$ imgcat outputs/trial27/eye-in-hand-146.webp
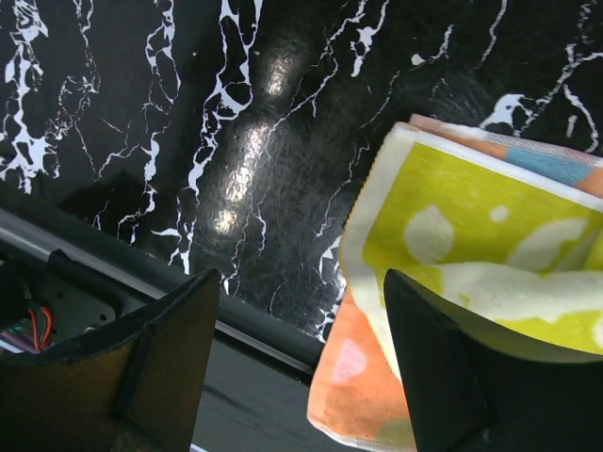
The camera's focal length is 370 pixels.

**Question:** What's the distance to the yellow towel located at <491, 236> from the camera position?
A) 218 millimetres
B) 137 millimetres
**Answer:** A) 218 millimetres

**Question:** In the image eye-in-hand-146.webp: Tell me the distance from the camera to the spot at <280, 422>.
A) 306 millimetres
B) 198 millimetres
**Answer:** A) 306 millimetres

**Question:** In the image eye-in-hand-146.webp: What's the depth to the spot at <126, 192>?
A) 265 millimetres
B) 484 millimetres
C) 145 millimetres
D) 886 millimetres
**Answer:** A) 265 millimetres

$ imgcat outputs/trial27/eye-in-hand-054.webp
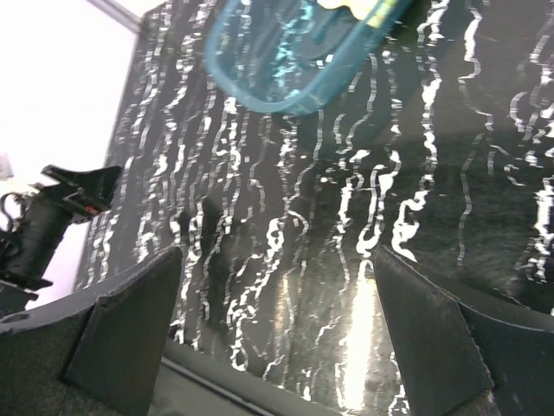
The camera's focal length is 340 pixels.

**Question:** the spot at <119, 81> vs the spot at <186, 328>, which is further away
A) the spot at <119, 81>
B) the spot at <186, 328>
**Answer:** A) the spot at <119, 81>

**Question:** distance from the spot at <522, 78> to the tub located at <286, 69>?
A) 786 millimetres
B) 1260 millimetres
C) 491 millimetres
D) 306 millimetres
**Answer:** D) 306 millimetres

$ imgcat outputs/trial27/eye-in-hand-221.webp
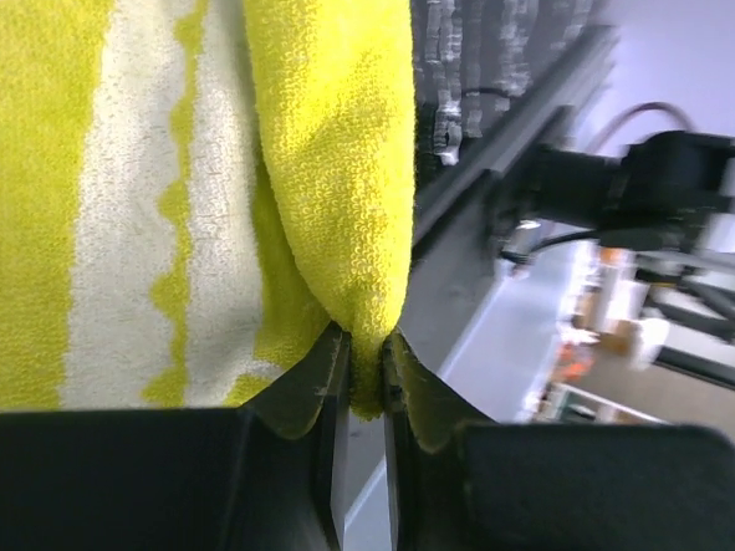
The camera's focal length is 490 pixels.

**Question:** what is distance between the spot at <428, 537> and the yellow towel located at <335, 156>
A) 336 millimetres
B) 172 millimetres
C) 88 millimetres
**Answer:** C) 88 millimetres

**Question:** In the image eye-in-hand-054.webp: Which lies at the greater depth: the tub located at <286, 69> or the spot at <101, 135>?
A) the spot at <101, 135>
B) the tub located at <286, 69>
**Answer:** A) the spot at <101, 135>

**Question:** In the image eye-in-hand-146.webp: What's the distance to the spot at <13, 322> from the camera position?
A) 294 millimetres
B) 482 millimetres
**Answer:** A) 294 millimetres

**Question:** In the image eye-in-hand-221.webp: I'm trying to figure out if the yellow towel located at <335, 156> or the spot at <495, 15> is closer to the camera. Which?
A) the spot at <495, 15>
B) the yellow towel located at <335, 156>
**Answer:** B) the yellow towel located at <335, 156>

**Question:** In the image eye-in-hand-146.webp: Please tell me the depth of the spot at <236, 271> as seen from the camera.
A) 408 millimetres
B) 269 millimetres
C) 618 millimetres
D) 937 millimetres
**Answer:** B) 269 millimetres

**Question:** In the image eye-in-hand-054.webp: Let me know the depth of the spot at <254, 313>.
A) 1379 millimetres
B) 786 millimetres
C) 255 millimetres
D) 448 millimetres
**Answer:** D) 448 millimetres

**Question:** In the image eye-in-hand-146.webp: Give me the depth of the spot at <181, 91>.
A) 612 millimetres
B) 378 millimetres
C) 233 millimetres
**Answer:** C) 233 millimetres

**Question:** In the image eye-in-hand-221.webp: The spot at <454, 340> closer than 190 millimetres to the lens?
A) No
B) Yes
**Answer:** A) No

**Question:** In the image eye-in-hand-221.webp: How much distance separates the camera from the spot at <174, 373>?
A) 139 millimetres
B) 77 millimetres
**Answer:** A) 139 millimetres

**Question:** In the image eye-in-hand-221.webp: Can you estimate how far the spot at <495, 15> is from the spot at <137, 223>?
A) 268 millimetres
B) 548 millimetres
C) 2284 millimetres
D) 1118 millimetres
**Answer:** A) 268 millimetres

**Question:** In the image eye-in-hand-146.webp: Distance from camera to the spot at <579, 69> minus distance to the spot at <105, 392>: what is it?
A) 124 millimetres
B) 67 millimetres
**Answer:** A) 124 millimetres

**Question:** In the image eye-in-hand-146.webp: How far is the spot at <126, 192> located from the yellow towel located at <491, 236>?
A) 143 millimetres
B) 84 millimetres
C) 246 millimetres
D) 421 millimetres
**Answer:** C) 246 millimetres

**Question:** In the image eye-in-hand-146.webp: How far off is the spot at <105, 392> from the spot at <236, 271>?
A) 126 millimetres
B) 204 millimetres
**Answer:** B) 204 millimetres

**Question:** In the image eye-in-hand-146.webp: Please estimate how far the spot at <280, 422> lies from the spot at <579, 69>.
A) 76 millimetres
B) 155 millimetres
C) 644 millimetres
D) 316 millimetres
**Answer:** D) 316 millimetres

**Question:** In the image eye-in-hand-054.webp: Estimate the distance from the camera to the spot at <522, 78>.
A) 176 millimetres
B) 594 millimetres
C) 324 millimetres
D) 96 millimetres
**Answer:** C) 324 millimetres

